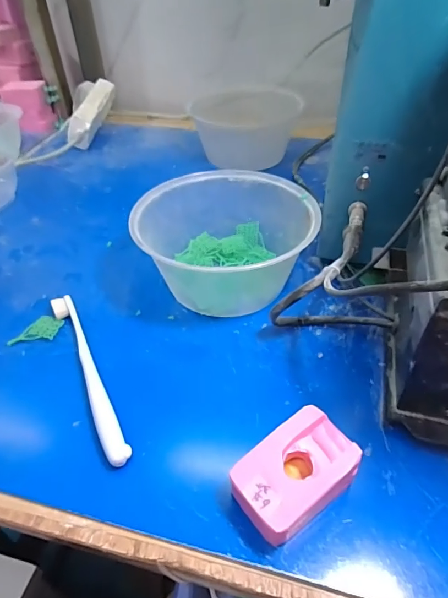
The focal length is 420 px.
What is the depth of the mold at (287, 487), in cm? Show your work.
Edges: (248, 518), (342, 433)
True size parallel to the image plane: about 7.8 cm
Size in pixels = sqrt((342 - 248)^2 + (518 - 433)^2) = 127 px
Depth = focal length * true size / size in pixels = 420 * 7.8 / 127 = 25.8 cm
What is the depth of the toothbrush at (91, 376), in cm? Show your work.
Edges: (57, 298), (123, 465)
True size parallel to the image plane: about 14.5 cm
Size in pixels = sqrt((123 - 57)^2 + (465 - 298)^2) = 180 px
Depth = focal length * true size / size in pixels = 420 * 14.5 / 180 = 33.8 cm
